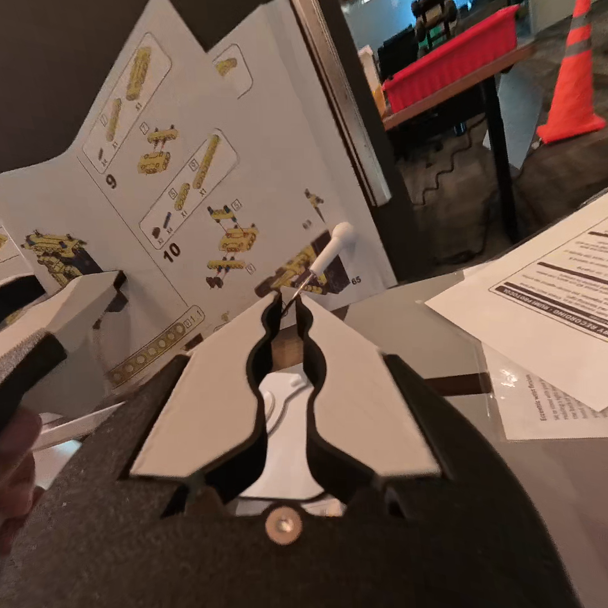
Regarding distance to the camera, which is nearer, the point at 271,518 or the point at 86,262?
the point at 271,518

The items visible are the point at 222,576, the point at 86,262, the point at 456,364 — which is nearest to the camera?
the point at 222,576

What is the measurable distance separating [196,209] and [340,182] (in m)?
0.068

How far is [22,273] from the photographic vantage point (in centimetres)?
17.2

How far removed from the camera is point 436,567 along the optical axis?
0.148 feet

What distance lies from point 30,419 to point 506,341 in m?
0.315

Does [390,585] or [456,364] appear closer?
[390,585]

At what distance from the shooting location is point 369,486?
62mm

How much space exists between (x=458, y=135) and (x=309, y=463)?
3.972m

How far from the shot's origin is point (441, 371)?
0.273 metres

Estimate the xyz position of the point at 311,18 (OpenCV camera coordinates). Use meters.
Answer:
(0.003, -0.106, 0.128)

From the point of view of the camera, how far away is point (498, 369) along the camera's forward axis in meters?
0.250

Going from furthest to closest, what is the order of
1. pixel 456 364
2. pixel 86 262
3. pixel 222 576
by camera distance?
pixel 456 364 > pixel 86 262 > pixel 222 576

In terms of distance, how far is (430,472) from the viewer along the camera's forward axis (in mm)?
63

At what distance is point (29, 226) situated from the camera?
0.171 metres

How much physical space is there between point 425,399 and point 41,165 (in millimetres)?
207

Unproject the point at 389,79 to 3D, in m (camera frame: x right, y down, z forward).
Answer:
(0.316, -0.826, 1.257)

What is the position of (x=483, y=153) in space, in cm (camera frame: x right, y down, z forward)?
(143.3, -117.6, 267.6)

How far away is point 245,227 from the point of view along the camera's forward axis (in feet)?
0.485

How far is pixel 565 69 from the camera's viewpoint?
2048 millimetres

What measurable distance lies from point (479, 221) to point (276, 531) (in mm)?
2187
